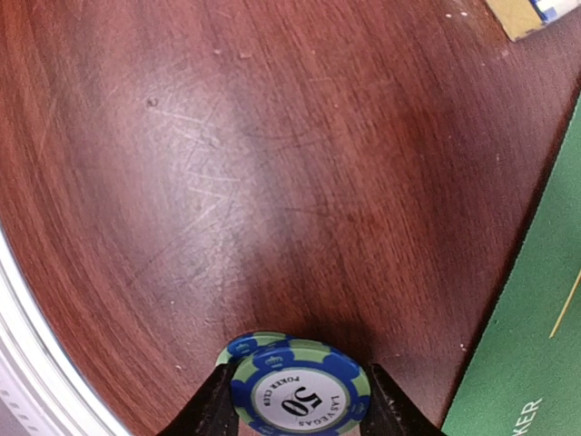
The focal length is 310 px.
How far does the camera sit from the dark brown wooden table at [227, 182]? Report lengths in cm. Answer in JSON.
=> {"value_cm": 8.3}
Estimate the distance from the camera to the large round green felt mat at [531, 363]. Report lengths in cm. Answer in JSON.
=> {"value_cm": 8.8}
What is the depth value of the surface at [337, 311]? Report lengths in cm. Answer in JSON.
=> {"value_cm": 8.9}
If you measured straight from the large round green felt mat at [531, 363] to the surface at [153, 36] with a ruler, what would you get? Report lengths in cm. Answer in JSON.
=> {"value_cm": 17.8}
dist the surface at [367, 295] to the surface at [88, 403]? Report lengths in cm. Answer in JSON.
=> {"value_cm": 14.8}
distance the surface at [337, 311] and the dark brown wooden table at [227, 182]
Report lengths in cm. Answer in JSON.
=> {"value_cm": 5.0}
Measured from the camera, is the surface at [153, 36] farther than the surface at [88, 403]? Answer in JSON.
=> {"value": false}
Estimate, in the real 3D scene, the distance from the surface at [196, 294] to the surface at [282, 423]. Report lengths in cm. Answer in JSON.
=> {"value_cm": 4.8}
